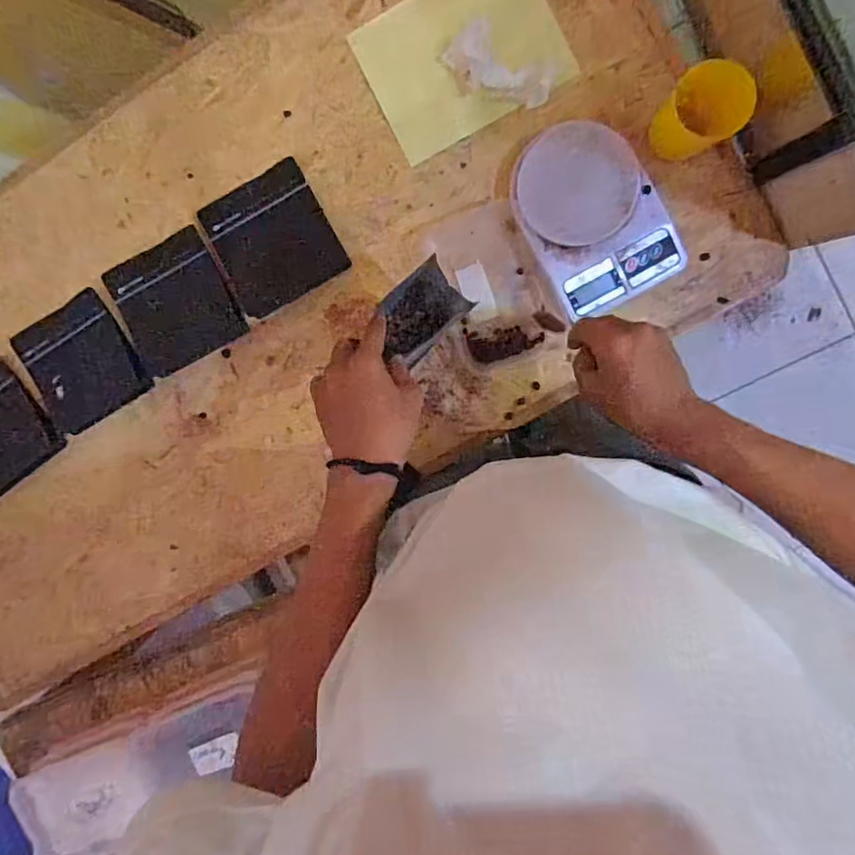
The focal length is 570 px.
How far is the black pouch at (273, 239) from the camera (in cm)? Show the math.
Endpoints: (241, 185), (303, 296)
Physical size ≈ 15.1 cm
Size in the image = √((303 - 241)² + (296 - 185)²) = 127 px
Depth = focal length × physical size / size in the image = 570 × 15.1 / 127 = 67.8 cm
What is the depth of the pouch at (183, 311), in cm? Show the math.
Endpoints: (145, 251), (201, 359)
Physical size ≈ 14.9 cm
Size in the image = √((201 - 145)² + (359 - 251)²) = 122 px
Depth = focal length × physical size / size in the image = 570 × 14.9 / 122 = 69.6 cm
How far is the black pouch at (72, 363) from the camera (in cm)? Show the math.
Endpoints: (51, 312), (112, 415)
Physical size ≈ 15.0 cm
Size in the image = √((112 - 51)² + (415 - 312)²) = 120 px
Depth = focal length × physical size / size in the image = 570 × 15.0 / 120 = 71.2 cm
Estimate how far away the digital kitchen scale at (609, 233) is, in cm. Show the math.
Endpoints: (544, 130), (636, 295)
Physical size ≈ 20.5 cm
Size in the image = √((636 - 544)² + (295 - 130)²) = 189 px
Depth = focal length × physical size / size in the image = 570 × 20.5 / 189 = 61.8 cm
